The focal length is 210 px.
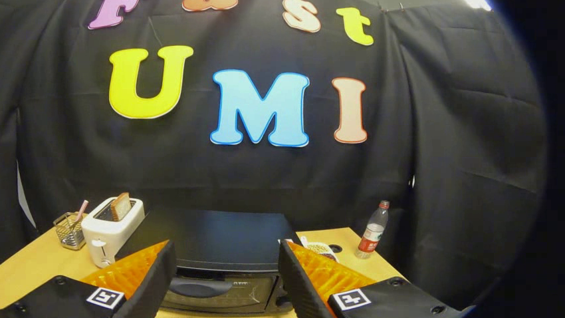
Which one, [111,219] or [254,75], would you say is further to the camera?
[254,75]

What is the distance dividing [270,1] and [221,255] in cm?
103.3

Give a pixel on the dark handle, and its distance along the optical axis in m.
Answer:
[199,287], 0.227 m

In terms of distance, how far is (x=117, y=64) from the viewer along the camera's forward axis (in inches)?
20.35

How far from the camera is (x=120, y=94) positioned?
0.541 m

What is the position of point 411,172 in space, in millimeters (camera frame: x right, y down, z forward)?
(641, 77, 904)

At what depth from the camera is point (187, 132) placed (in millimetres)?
645

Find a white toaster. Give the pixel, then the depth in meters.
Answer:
(110, 229), 0.305 meters

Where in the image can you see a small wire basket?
(70,229)

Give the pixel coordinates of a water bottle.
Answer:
(373, 231)

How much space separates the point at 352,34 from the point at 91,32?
3.836 ft

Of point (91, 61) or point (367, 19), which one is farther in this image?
point (367, 19)

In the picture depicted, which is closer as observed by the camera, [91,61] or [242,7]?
[91,61]

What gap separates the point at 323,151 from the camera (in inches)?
32.16

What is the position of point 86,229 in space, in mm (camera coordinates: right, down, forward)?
(-389, 177, 277)

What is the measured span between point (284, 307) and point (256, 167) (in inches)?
20.88

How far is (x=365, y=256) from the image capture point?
596 mm

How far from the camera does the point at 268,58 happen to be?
70.6 cm

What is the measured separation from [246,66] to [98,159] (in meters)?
0.655

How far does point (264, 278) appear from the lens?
28.1cm

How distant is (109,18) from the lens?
450 mm
